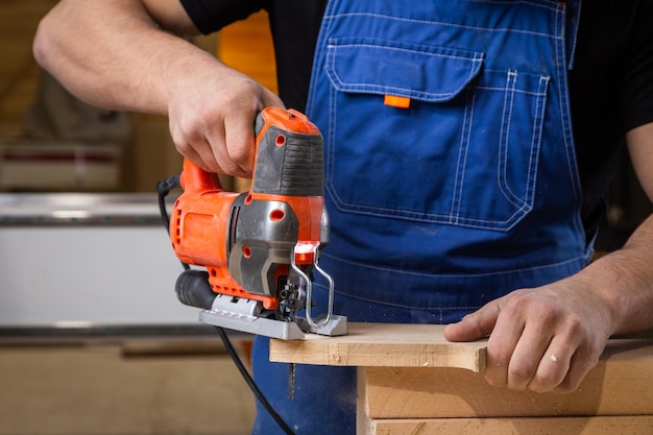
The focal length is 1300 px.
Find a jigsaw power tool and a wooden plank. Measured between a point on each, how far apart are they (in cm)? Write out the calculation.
Jigsaw power tool: at (259, 237), depth ≈ 114.5 cm
Wooden plank: at (383, 348), depth ≈ 110.7 cm
Offset in the image plane ≈ 14.3 cm
Depth offset = 114.5 − 110.7 = 3.8 cm
Straight-line distance = √(offset in the image plane² + depth offset²) = √(14.3² + 3.8²) = 14.8 cm
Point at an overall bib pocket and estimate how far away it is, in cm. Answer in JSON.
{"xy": [439, 148], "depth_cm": 129.2}
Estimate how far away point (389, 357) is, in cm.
110.6
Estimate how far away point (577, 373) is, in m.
1.12
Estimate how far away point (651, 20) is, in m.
1.32
